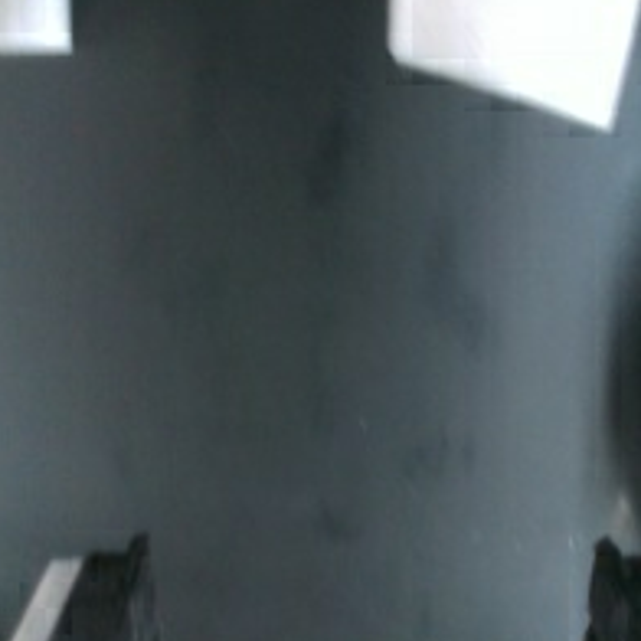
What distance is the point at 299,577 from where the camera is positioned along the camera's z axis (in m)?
0.161

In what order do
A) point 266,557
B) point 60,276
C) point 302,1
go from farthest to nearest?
point 266,557 > point 60,276 > point 302,1

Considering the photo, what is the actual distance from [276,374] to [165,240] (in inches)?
1.36

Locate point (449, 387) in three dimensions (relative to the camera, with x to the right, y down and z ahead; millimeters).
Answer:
(35, 10, 138)

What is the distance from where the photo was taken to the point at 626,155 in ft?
0.383

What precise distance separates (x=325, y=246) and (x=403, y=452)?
42 mm

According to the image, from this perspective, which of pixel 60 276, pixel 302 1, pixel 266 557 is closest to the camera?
pixel 302 1

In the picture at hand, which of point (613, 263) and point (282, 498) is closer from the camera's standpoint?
point (613, 263)

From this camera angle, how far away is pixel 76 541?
16.4cm

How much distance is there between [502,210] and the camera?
0.123m

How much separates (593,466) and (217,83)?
0.115 metres

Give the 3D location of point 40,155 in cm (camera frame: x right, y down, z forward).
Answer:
(-6.8, -2.3, 12.8)

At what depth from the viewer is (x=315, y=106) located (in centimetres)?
11.9

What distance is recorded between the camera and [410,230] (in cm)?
12.6

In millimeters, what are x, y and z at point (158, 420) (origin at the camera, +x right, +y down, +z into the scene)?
(-46, 16, 148)

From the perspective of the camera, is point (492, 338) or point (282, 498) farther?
point (282, 498)

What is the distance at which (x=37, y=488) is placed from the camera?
0.159m

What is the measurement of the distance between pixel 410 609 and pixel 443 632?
1.2 centimetres

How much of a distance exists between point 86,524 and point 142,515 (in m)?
0.018

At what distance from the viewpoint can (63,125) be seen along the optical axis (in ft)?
0.412

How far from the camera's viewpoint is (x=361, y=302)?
0.132 metres

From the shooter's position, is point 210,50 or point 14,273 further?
point 14,273
